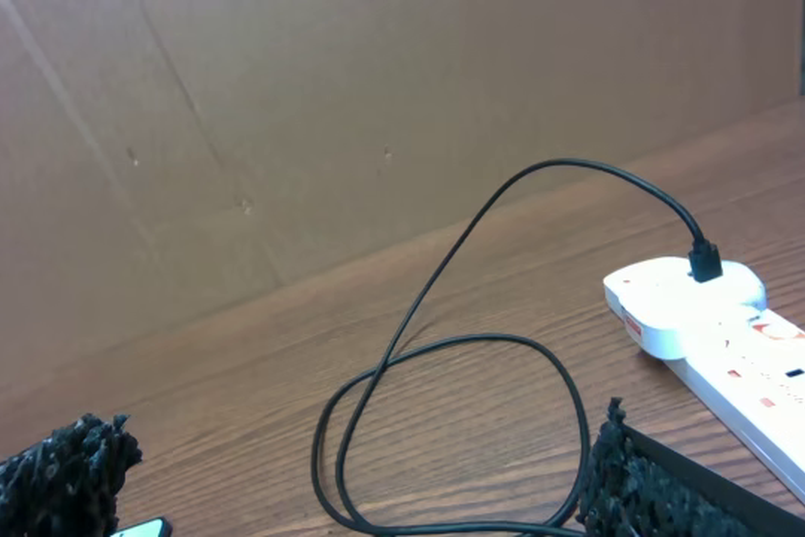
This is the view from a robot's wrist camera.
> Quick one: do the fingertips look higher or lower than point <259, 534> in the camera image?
higher
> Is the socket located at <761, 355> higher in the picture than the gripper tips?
yes
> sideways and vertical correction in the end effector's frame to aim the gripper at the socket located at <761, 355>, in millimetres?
217 to the right and 81 down
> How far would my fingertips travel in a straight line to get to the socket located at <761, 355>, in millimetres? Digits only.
274
